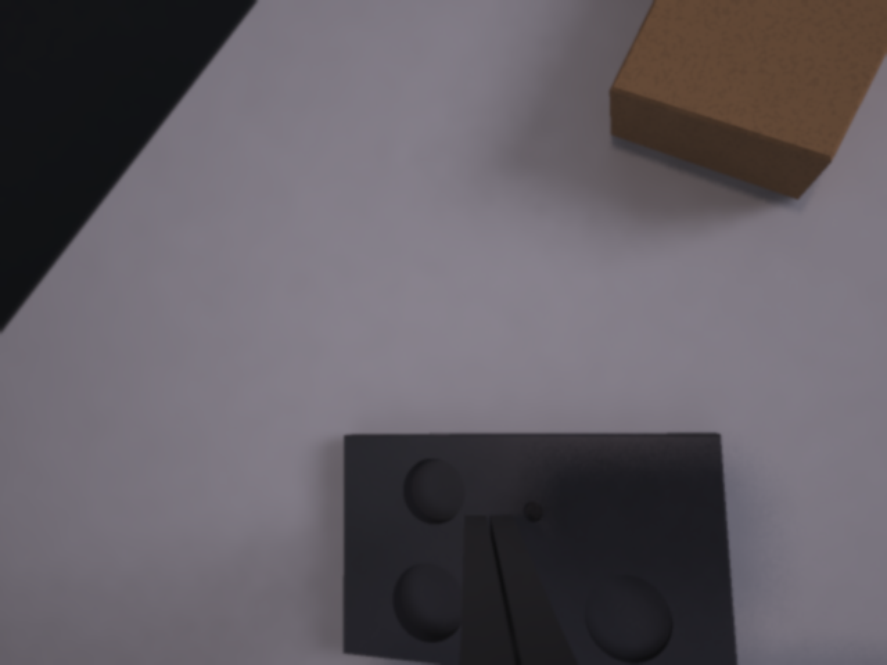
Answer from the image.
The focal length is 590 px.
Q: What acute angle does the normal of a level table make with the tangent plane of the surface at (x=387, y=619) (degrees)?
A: about 89°
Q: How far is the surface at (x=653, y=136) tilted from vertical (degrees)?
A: about 0°
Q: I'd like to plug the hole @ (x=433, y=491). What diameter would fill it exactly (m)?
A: about 0.018m
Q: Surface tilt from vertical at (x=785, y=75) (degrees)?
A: about 90°
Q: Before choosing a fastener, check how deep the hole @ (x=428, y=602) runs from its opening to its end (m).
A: about 0.006m
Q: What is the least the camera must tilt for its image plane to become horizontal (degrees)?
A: about 18°
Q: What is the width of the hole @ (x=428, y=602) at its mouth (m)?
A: about 0.021m
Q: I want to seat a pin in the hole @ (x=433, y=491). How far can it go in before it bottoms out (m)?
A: about 0.007m
